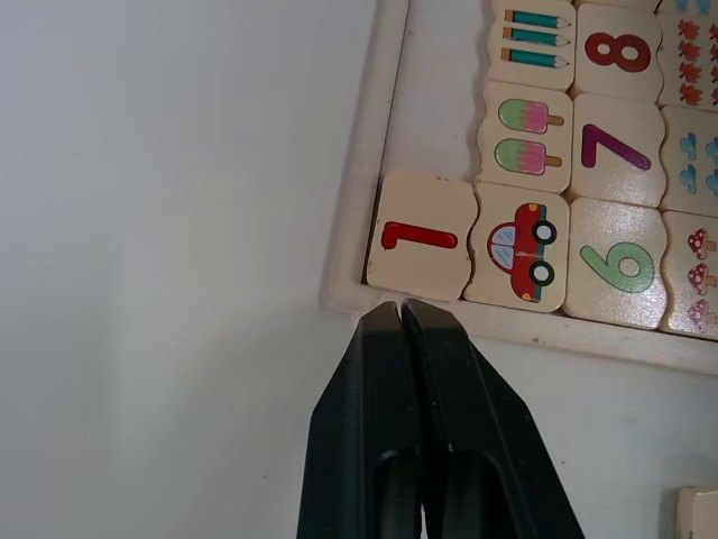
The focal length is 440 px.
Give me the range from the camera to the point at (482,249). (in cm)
Maybe 12.2 cm.
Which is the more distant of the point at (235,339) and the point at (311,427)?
The point at (235,339), it's more distant.
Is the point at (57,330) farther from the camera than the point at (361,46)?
Nope
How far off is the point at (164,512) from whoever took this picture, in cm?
I'd say 10.7 cm.
